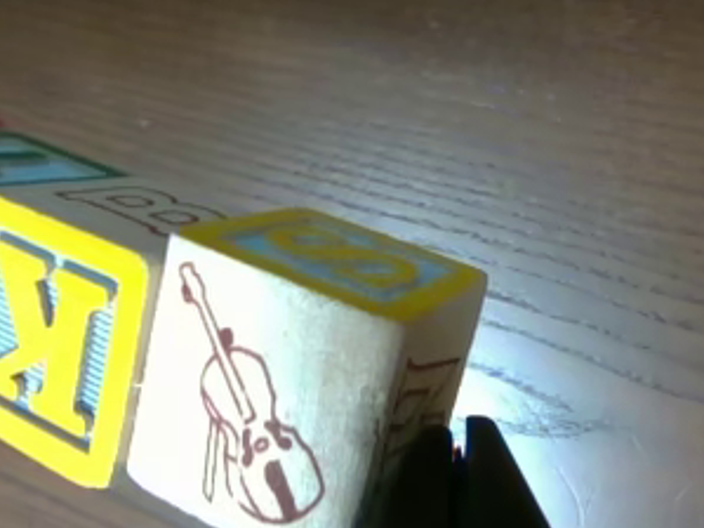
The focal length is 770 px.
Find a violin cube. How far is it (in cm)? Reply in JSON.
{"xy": [281, 401], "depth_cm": 8.2}
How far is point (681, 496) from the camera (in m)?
0.219
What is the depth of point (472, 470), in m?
0.077
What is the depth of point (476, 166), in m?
0.216
